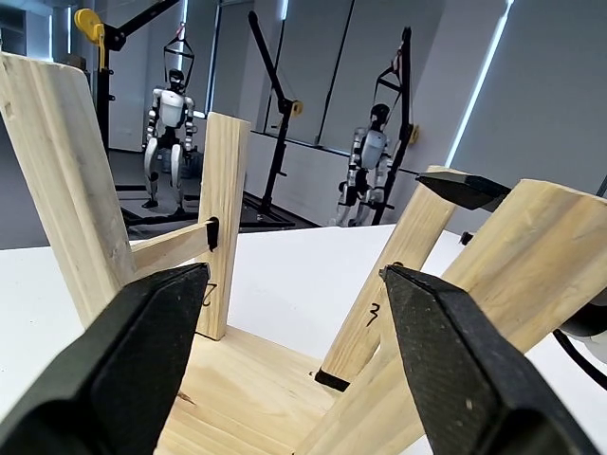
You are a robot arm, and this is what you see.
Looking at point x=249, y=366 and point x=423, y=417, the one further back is point x=249, y=366.
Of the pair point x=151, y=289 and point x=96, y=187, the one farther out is point x=96, y=187.
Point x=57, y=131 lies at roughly 10.5 centimetres from the camera.
